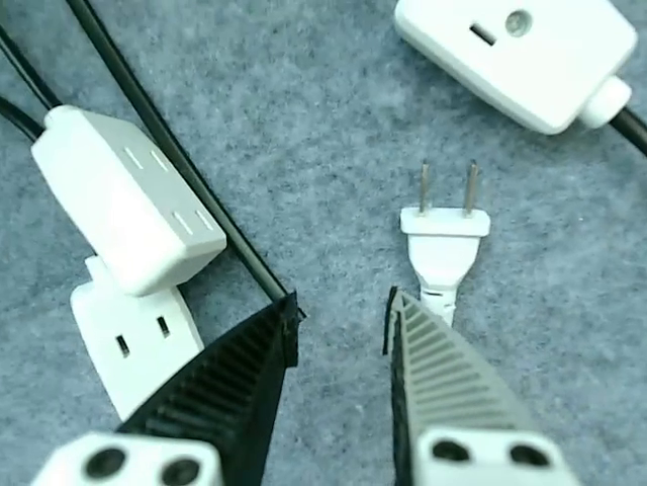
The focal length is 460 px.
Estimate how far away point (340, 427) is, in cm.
16.3
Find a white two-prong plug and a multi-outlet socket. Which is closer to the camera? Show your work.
White two-prong plug: pixel (446, 235), depth ≈ 13.0 cm
Multi-outlet socket: pixel (542, 60), depth ≈ 10.3 cm
Comparison: 10.3 < 13.0
Answer: multi-outlet socket
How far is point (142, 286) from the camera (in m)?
0.114
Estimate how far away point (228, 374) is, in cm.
9.8
